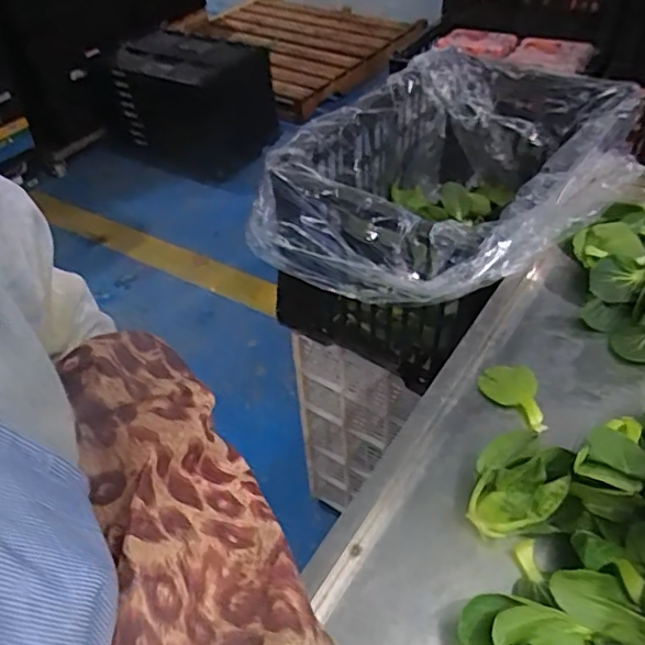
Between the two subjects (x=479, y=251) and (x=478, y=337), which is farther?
(x=479, y=251)

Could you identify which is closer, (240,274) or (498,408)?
(498,408)

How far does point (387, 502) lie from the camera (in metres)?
0.495

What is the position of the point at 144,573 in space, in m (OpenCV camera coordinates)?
(-0.078, 0.110, 0.270)

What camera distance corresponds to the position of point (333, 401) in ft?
3.908

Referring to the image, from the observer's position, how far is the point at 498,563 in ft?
1.523

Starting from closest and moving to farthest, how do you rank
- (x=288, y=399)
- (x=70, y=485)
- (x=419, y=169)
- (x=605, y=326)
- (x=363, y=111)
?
(x=70, y=485) < (x=605, y=326) < (x=363, y=111) < (x=419, y=169) < (x=288, y=399)

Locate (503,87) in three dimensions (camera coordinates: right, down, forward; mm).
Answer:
(289, -375, 1024)

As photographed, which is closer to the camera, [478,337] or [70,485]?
[70,485]

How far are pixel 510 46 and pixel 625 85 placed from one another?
798 mm

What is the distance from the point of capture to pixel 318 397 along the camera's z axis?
3.918ft

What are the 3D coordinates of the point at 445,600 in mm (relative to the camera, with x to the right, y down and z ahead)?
(87, 198, 445)

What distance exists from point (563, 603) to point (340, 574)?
0.506 feet

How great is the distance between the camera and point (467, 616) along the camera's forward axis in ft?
1.367

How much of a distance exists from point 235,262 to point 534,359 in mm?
1923

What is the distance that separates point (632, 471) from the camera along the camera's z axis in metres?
0.464

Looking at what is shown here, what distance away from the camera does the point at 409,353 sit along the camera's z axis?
922mm

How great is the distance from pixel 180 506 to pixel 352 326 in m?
0.666

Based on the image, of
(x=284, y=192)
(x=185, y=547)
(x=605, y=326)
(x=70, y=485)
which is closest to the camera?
(x=70, y=485)

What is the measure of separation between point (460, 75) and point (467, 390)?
0.644m

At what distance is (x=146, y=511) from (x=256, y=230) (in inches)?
24.91

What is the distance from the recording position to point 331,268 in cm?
77.1

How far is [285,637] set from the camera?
0.850 feet
